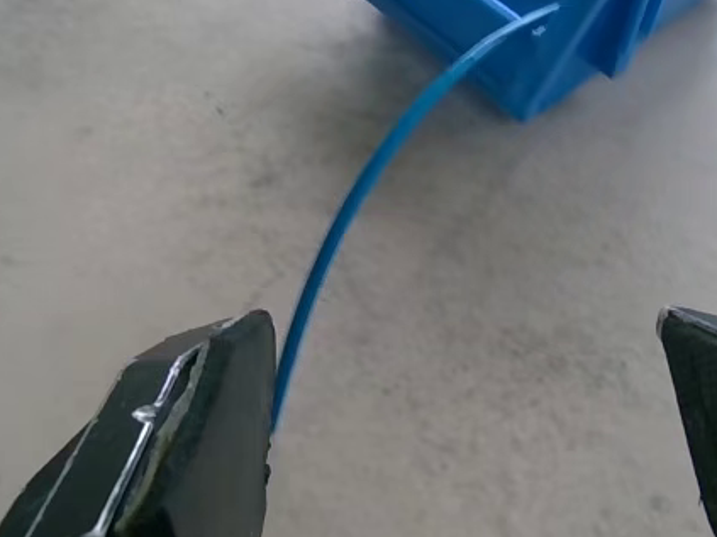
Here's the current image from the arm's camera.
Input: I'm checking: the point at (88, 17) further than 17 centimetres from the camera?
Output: Yes.
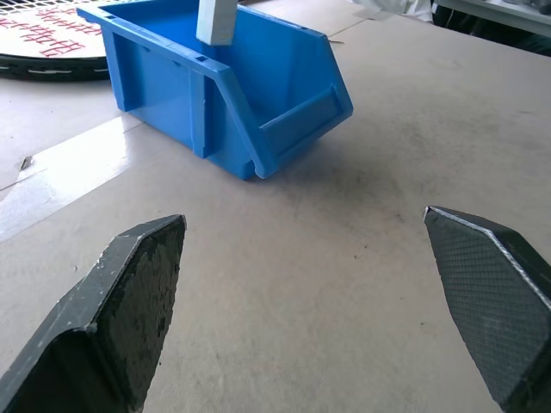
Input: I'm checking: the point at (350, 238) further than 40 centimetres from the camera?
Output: No.
